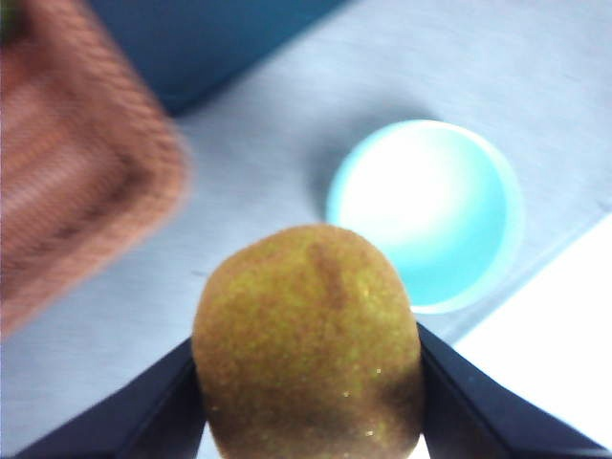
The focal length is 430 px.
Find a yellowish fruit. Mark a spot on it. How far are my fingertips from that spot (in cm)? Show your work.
Where the fingertips would meet: pixel (316, 334), depth ~ 12.3 cm
Yellowish fruit: pixel (307, 344), depth ~ 8.5 cm
Forward = object depth - fingertip depth = 8.5 - 12.3 = -3.8 cm
Right of the fingertips ~ -0.2 cm
Down from the fingertips ~ -0.7 cm
Straight-line distance = sqrt(forward**2 + right**2 + down**2) = sqrt((-3.8)**2 + (-0.2)**2 + (-0.7)**2) = 3.9 cm
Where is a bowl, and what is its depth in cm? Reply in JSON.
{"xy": [430, 209], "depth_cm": 32.6}
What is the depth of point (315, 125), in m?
0.318
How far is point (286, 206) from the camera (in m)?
0.316
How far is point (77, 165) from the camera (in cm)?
28.9
